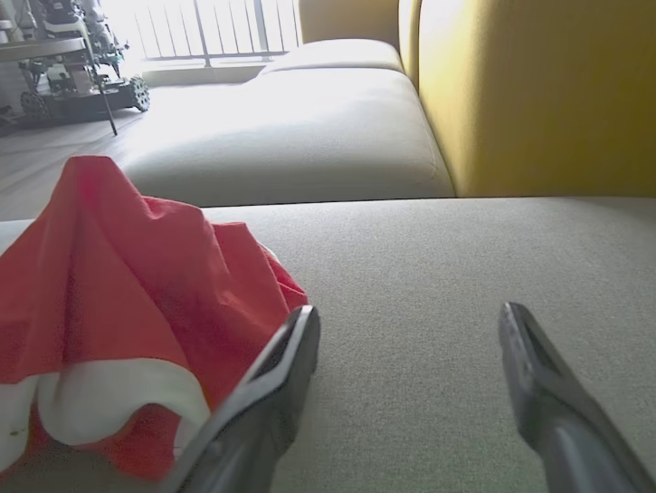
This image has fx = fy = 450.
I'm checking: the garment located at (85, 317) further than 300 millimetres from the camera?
no
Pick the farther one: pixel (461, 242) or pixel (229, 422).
pixel (461, 242)
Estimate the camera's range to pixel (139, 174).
around 747 millimetres
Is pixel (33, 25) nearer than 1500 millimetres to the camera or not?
no
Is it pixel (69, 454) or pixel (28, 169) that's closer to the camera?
pixel (69, 454)
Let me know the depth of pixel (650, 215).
around 420 millimetres
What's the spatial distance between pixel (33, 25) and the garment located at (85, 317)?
around 3202 millimetres
